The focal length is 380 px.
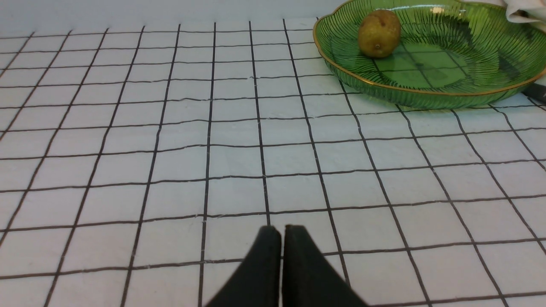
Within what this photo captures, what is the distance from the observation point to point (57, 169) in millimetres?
328

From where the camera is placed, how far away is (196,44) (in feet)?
1.65

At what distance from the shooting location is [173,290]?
24.6cm

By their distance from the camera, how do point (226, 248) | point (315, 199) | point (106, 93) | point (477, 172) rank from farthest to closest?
point (106, 93) → point (477, 172) → point (315, 199) → point (226, 248)

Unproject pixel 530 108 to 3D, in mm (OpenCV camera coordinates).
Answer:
(257, -50, 389)

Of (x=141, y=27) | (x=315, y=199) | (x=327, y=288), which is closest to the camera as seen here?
(x=327, y=288)

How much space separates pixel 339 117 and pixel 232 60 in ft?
0.54

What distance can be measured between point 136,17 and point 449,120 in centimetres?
42.5

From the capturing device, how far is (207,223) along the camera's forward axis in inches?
11.24

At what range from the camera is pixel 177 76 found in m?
0.44

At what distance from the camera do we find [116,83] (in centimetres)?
43.0

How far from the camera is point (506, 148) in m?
0.35

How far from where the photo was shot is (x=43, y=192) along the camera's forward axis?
1.012 feet

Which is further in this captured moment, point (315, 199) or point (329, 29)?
point (329, 29)

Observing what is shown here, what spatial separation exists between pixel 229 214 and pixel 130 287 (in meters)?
0.08

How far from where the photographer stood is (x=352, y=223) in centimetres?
28.5

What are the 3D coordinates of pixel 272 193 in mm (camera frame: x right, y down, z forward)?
(-2, 28, 308)

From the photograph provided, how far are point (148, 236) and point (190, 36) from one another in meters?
0.33

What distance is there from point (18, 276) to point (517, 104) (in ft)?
1.50

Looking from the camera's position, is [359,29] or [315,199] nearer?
[315,199]

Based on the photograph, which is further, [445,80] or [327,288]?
[445,80]

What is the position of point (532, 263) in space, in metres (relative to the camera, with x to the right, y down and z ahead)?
(0.174, 0.071, 0.260)
